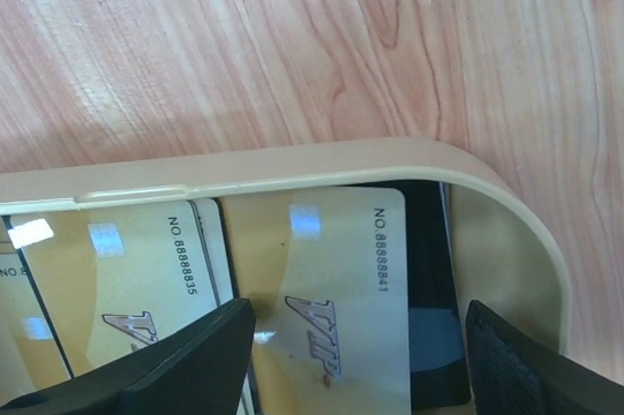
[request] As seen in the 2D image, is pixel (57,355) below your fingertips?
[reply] Yes
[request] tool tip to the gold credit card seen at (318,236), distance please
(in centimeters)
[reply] Roughly 2.7 centimeters
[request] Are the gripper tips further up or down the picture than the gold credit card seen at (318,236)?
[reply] Down
